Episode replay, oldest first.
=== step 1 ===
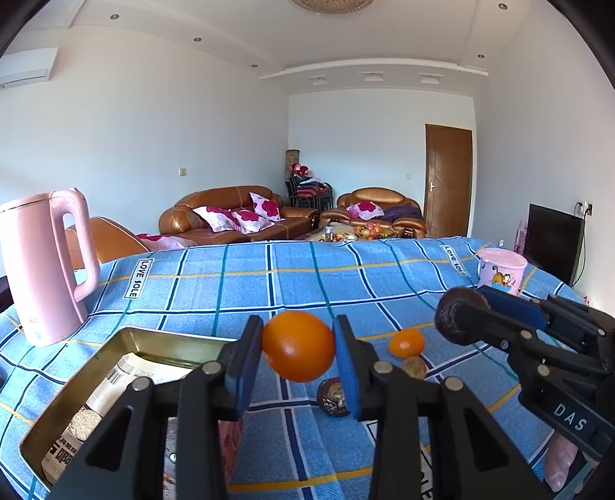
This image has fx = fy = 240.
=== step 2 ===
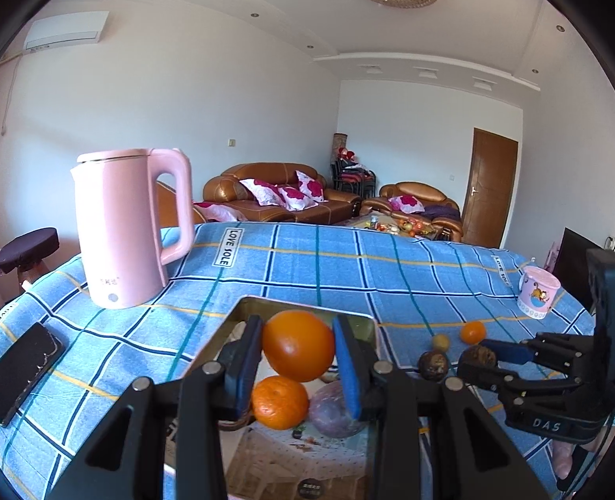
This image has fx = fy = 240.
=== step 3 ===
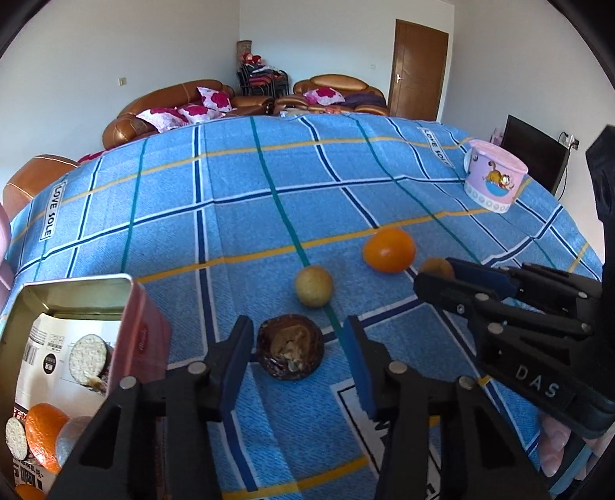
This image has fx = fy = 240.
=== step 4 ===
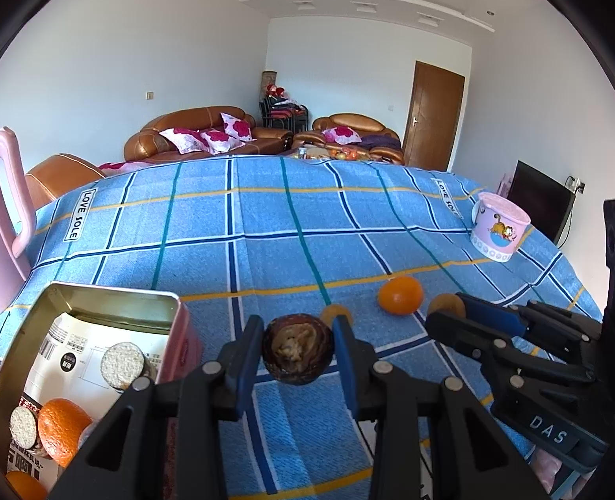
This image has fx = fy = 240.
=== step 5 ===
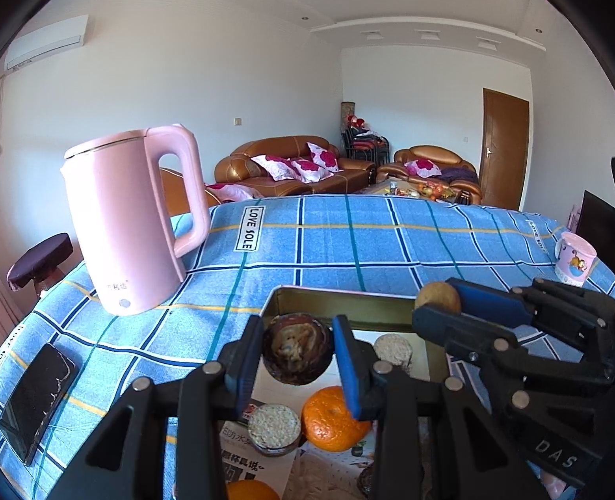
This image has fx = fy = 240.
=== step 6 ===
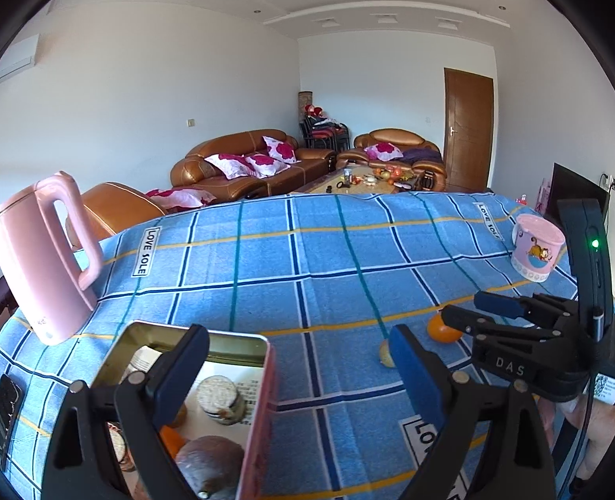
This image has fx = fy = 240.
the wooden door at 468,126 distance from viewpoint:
116 inches
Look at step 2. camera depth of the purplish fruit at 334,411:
5 inches
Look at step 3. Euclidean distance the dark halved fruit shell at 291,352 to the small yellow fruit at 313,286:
2 inches
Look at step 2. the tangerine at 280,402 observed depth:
6 inches
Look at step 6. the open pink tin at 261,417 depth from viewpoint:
5 inches
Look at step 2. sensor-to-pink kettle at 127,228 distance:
10 inches
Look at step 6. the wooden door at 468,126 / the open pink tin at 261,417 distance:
177 inches
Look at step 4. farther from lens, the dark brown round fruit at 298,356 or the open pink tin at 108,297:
the open pink tin
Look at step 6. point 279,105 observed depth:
134 inches
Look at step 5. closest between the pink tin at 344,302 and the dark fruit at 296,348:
the dark fruit
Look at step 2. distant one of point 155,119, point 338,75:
point 338,75
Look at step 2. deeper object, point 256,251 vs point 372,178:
point 372,178
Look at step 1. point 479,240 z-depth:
20 inches
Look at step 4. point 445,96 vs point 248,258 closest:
point 248,258
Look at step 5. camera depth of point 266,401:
6 inches
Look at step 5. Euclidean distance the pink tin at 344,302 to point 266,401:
4 inches
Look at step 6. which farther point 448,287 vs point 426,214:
point 426,214
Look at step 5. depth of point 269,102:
104 inches
